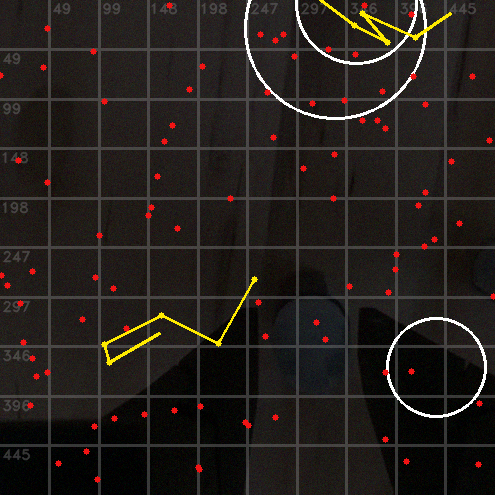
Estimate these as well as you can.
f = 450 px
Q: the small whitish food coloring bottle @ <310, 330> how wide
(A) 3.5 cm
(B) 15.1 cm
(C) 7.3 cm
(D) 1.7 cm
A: D
